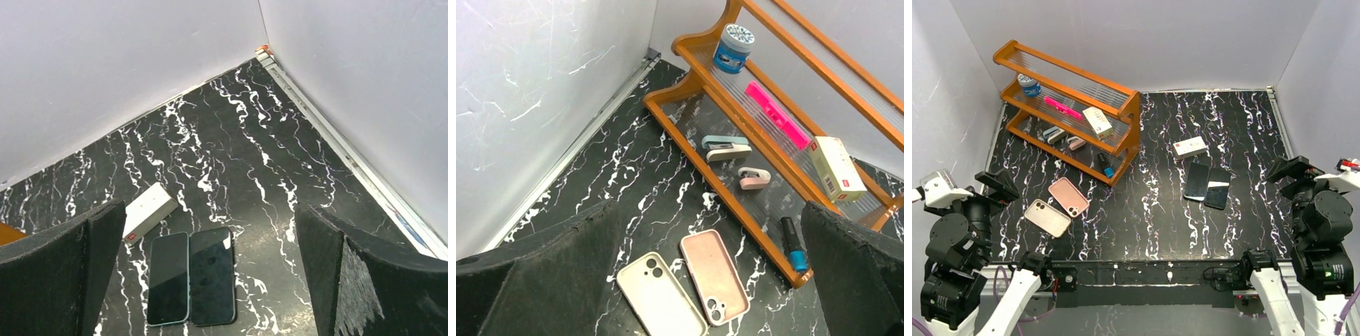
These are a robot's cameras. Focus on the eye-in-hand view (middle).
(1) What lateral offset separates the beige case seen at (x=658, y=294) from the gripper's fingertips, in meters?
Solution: left: 0.084 m
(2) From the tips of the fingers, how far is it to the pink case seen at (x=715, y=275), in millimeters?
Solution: 389 mm
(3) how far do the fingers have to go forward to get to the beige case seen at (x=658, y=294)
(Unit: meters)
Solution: 0.068 m
